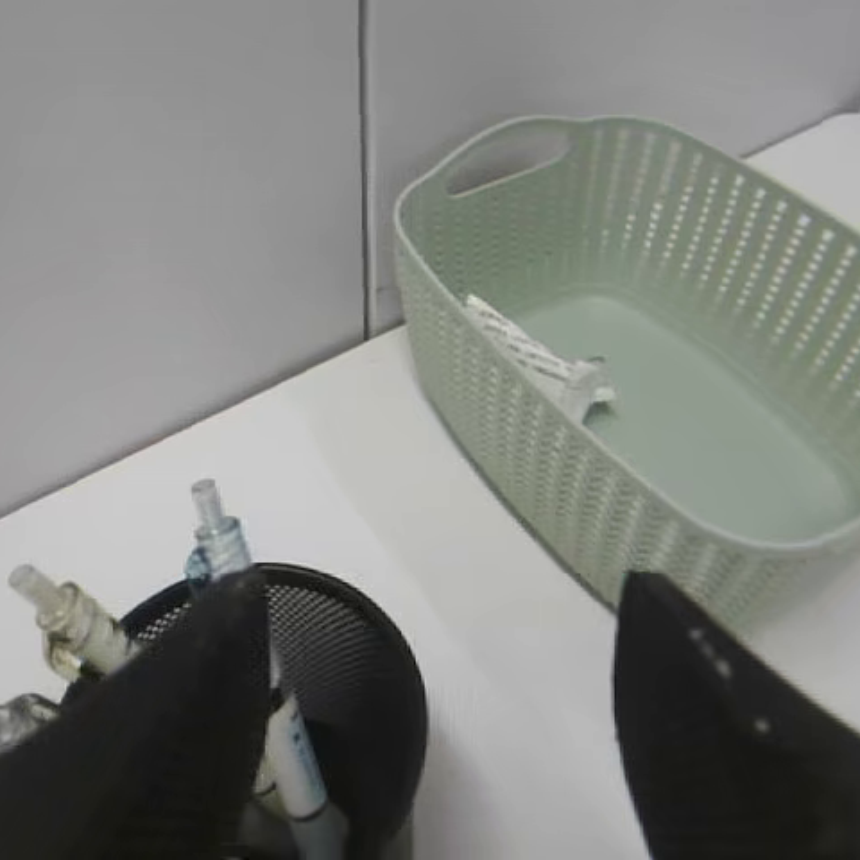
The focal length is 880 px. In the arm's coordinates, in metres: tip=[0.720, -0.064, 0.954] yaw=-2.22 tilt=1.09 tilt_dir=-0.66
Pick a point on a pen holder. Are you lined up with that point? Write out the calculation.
Pen holder: pixel (346, 658)
Going straight down, the gripper lands at: (422, 823)
Error right in the picture ≈ -0.020 m
Error up in the picture ≈ 0.048 m
Picture right, in the arm's axes = (cos(yaw), sin(yaw)) = (cos(-2.22), sin(-2.22)) = (-0.605, -0.797)
Picture up, in the arm's axes = (-sin(yaw), cos(yaw)) = (0.797, -0.605)
Move = error right × picture right + error up × picture up = -0.020 × (-0.605, -0.797) + 0.048 × (0.797, -0.605) = (0.050, -0.013) m
Goal = tip + move = (0.720, -0.064) + (0.050, -0.013) = (0.770, -0.077) m
Length of the move = √(0.050² + (-0.013)²) = 0.052 m
Lined up (within 0.02 m)? 0.052 ≥ 0.02, so no
